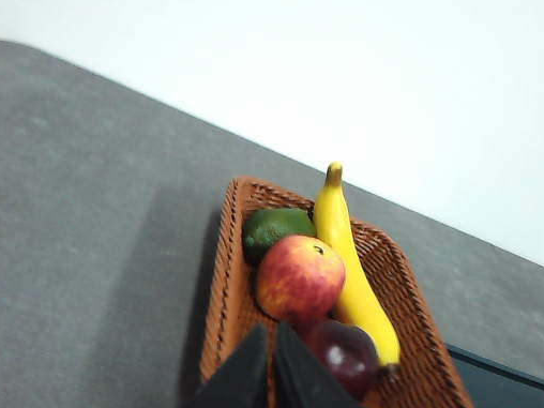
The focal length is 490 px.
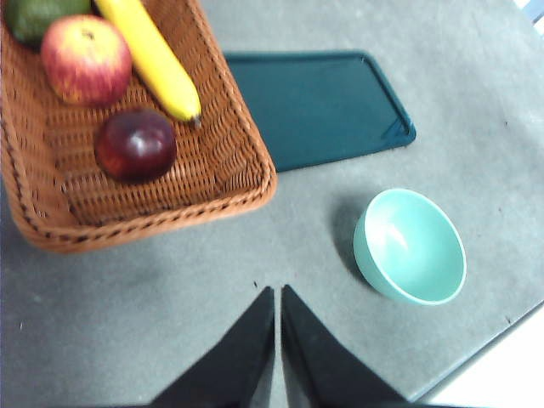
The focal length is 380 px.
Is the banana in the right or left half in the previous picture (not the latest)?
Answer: Right
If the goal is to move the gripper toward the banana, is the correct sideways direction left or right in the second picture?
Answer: Left
